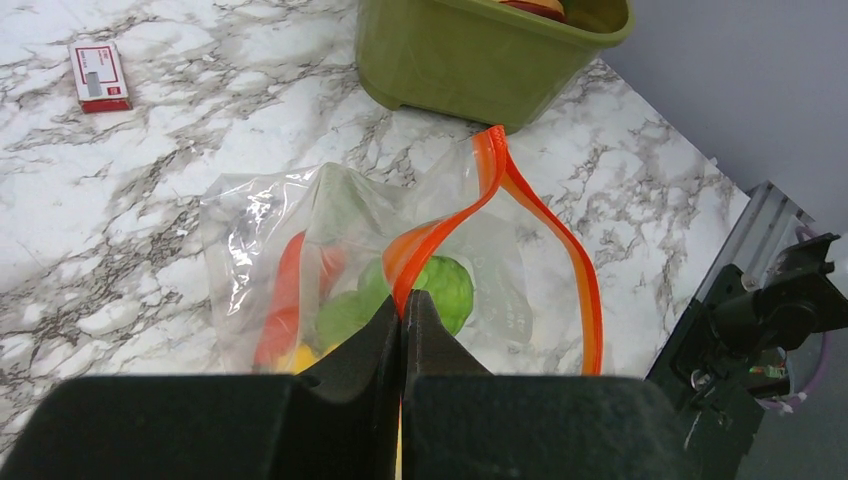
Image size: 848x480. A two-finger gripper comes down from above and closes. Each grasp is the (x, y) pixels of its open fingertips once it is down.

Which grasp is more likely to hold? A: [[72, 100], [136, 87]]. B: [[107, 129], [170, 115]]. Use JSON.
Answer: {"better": "A", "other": "misses"}

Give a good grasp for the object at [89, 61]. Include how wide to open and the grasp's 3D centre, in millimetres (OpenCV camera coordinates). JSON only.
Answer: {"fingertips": [[64, 83], [138, 79]], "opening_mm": 58, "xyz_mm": [-304, -153, 400]}

